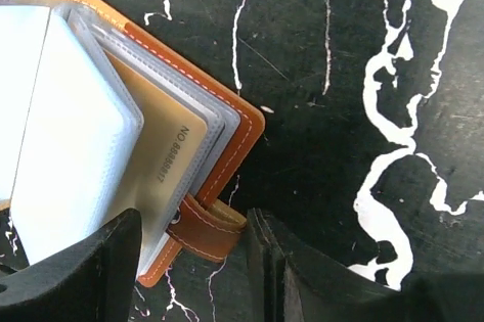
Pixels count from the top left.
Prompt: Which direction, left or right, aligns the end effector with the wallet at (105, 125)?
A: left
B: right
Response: A

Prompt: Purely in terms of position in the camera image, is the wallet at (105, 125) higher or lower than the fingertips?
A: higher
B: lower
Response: A

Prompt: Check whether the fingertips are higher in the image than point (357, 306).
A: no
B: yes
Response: B

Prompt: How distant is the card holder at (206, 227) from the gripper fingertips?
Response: 0.3in

